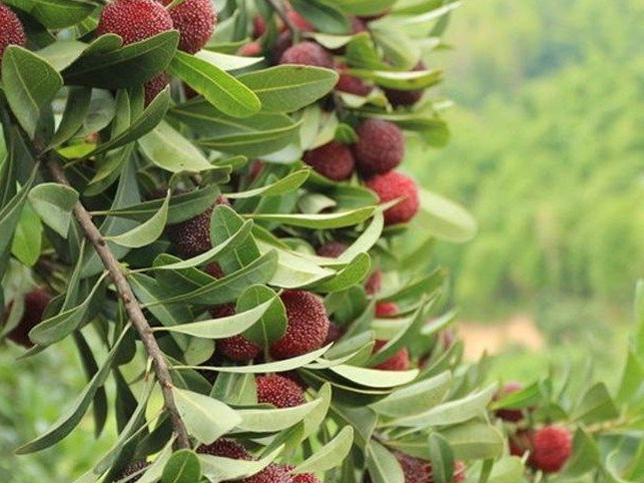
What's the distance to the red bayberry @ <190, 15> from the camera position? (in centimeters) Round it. Approximately 51cm.
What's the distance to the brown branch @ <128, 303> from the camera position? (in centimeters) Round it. Approximately 47cm.
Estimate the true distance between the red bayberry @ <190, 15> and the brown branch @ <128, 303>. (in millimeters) My estimate is 103mm.
